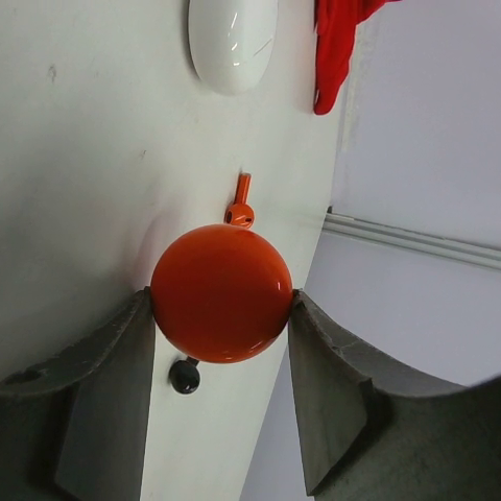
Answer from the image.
Operator: So how far away from us is the orange earbud at (239, 214) in this picture? Tell me briefly.
Robot: Maybe 0.217 m.
Operator: what's the side-to-side gap from the fingers to the orange earbud at (239, 214)
Tell me briefly.
Robot: Roughly 0.008 m right for the orange earbud at (239, 214).
